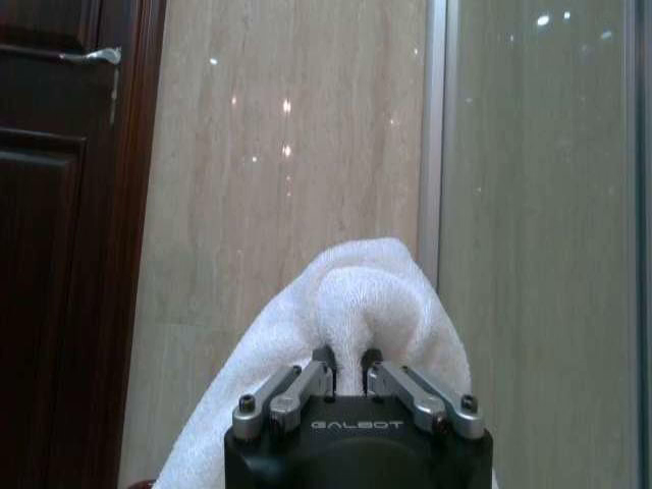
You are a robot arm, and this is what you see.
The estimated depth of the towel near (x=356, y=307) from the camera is 198 millimeters.
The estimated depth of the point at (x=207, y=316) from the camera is 586 millimeters.
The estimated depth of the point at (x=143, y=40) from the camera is 605 millimeters.
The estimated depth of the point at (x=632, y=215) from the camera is 242 millimeters.
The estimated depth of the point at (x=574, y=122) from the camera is 301 millimeters.
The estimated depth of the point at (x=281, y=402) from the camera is 126 millimeters.
